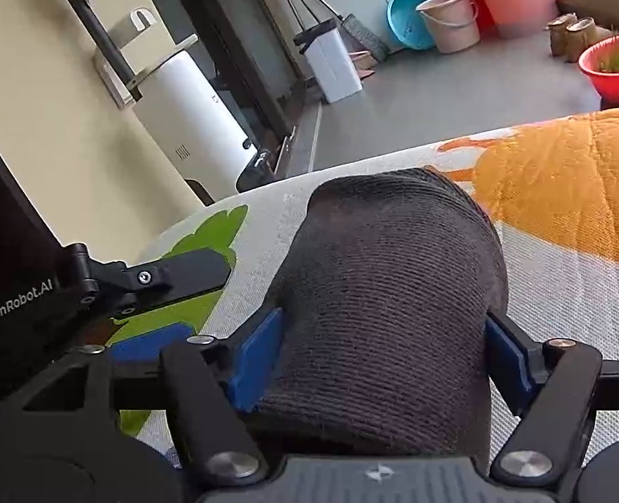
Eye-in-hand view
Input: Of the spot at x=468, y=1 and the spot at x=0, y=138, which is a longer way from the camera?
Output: spot at x=468, y=1
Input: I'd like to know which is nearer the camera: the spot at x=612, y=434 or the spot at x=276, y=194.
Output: spot at x=612, y=434
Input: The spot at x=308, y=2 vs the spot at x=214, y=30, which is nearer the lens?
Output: spot at x=214, y=30
